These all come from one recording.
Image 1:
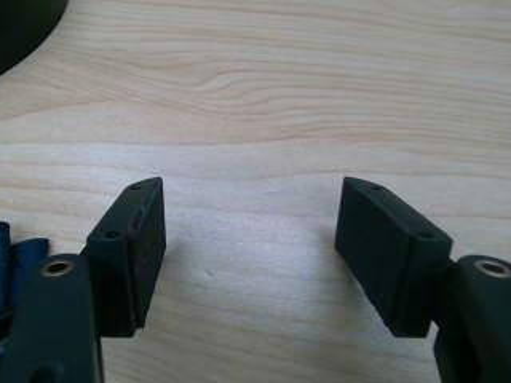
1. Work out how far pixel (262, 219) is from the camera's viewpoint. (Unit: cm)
Around 11.7 centimetres.
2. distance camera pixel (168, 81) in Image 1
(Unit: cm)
Around 14.6 centimetres.
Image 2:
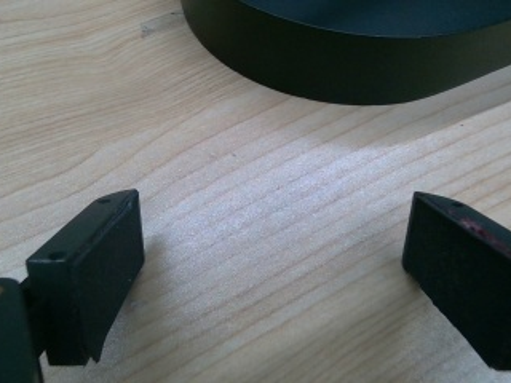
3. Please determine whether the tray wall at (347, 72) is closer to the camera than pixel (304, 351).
No.
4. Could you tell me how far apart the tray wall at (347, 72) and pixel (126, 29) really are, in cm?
Around 10.2 centimetres.
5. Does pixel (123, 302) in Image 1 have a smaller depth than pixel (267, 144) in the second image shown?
Yes.
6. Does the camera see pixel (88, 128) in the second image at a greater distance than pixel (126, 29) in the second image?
No.
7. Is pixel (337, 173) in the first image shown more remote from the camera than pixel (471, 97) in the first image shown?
No.
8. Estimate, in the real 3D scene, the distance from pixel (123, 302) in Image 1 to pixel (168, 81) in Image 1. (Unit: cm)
Around 10.5 centimetres.
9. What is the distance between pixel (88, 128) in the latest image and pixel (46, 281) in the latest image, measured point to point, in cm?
Around 8.5 centimetres.
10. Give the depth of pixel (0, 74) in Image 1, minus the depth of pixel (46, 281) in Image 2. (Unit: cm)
8.5 centimetres.
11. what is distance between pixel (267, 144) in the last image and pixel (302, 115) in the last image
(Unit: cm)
Around 2.1 centimetres.
